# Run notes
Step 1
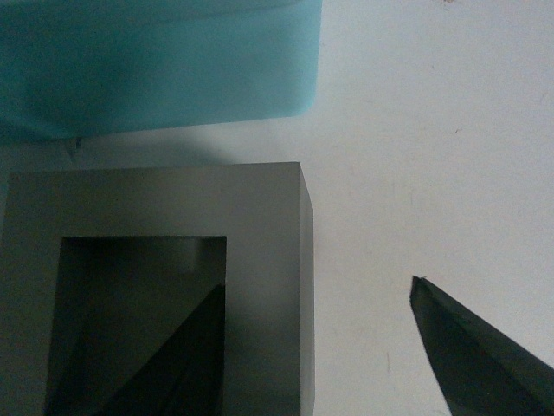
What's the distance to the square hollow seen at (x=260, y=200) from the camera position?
9.5 cm
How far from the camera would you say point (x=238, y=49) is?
11.3 cm
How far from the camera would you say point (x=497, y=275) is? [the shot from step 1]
15.8 cm
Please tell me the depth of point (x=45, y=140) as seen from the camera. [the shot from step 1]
19.8 cm
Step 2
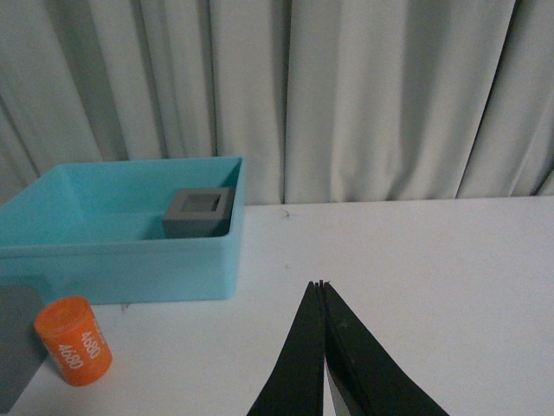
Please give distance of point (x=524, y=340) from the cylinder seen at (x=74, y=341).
47.3 cm
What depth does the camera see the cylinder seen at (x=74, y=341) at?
31.6 cm
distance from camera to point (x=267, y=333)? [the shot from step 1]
8.7 cm
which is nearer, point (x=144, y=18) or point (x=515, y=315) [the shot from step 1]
point (x=144, y=18)
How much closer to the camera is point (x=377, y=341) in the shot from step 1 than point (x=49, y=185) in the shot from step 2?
37.9 cm
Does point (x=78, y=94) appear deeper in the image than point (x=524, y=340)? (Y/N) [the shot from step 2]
Y
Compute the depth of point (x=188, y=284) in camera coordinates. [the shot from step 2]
42.3 cm
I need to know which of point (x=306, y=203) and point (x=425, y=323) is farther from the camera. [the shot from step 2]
point (x=306, y=203)
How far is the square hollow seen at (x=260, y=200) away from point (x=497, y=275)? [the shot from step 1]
12.8 cm
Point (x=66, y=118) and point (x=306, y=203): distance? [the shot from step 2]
42.4 cm
